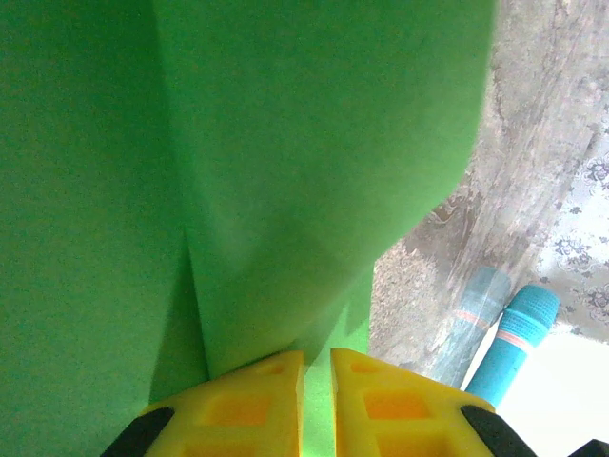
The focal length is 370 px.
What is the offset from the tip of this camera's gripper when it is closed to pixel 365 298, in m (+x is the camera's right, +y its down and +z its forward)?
(0.014, -0.017, 0.005)

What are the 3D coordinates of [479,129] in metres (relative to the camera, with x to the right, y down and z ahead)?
(0.063, -0.037, 0.137)

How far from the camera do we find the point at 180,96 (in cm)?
4.9

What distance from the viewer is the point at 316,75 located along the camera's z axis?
0.06 meters

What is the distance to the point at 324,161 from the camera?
0.07m

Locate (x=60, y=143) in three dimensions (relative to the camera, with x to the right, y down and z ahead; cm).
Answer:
(-2.7, -0.9, 4.0)

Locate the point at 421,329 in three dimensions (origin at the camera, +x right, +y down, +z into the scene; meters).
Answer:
(0.054, 0.049, 0.180)

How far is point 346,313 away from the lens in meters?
0.10

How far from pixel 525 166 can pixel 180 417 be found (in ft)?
0.77

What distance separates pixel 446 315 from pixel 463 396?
0.15 meters

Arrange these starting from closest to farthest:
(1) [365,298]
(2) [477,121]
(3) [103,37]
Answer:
(3) [103,37], (1) [365,298], (2) [477,121]

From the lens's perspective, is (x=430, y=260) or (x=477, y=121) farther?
(x=430, y=260)

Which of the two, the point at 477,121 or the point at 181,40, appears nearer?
the point at 181,40

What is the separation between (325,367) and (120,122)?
0.08m

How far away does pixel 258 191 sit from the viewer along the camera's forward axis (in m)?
0.06

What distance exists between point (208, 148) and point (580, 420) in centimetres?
71.4

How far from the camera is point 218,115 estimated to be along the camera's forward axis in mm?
54

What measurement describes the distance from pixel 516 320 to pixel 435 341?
0.735 feet

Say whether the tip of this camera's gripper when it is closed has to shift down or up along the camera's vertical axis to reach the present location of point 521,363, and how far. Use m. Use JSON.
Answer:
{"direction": "down", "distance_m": 0.102}

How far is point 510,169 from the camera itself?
19.8 cm

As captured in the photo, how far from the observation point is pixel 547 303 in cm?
38.3

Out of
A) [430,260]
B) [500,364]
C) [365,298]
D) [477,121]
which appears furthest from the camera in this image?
[500,364]

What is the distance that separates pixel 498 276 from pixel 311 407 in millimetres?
247

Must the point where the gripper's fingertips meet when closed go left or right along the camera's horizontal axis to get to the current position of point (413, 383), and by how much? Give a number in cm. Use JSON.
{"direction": "right", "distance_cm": 1.8}

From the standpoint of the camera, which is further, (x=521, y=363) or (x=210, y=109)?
(x=521, y=363)

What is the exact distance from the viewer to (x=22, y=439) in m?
0.05

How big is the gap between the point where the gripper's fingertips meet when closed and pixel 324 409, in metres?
0.02
